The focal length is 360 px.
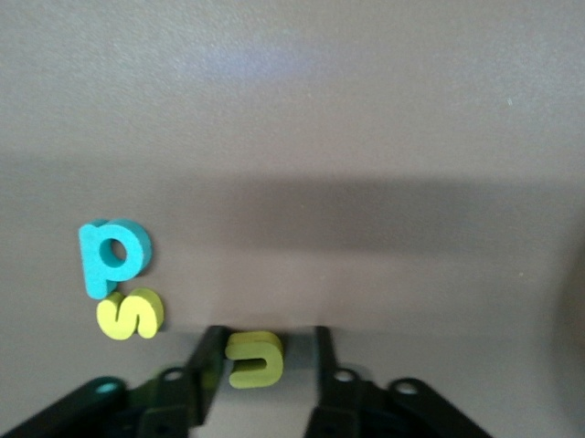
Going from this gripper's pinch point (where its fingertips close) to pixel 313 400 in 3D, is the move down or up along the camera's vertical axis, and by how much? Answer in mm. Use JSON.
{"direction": "down", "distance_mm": 24}

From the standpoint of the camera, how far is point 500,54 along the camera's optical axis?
0.13 metres

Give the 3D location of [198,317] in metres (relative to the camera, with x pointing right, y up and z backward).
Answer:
(-0.042, -0.042, -0.154)

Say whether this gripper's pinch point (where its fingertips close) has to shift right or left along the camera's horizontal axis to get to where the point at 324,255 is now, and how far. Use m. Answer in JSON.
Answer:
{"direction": "right", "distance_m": 0.023}

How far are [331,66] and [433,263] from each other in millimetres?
90

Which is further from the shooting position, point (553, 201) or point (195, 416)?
point (553, 201)

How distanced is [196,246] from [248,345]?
0.05 metres

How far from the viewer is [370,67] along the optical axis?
0.428 feet

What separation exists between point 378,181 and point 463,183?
3.4cm

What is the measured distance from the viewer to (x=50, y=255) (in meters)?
0.15

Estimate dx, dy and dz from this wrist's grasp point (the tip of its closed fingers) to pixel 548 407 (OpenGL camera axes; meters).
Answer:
(0.131, -0.029, -0.002)

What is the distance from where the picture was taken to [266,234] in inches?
5.71

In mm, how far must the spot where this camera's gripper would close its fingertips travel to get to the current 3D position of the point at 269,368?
16

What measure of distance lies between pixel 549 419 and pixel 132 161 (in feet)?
0.73

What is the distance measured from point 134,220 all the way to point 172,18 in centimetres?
7.8

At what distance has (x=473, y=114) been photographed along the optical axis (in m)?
0.14

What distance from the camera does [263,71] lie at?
5.14 inches

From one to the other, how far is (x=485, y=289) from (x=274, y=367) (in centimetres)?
9.7

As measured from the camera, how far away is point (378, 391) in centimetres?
11.6

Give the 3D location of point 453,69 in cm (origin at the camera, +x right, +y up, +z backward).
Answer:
(5.9, 5.6, -13.1)

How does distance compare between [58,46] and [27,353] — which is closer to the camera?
[58,46]

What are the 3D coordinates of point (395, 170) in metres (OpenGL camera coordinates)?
(0.040, 0.020, -0.140)

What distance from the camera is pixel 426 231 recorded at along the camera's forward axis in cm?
14.6

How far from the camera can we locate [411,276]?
15.0cm

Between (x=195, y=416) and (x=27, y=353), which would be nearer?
(x=195, y=416)
